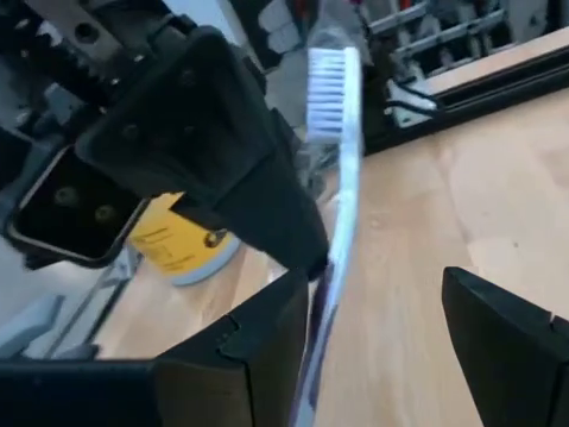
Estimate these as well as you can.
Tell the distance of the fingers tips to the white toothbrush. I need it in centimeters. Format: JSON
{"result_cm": 5.6}
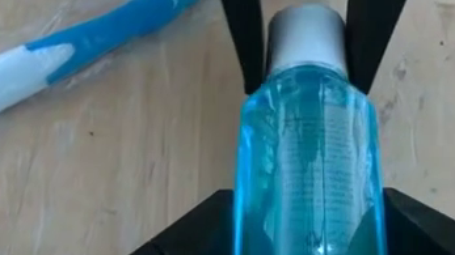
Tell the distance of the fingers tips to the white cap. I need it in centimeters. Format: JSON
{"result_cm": 4.6}
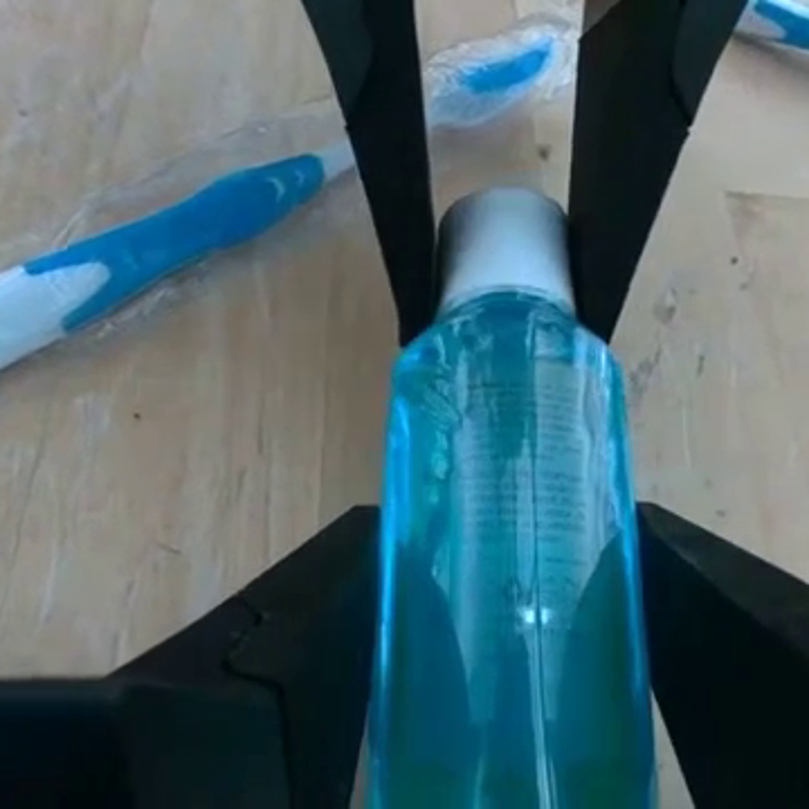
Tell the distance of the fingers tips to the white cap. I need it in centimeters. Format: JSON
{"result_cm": 4.6}
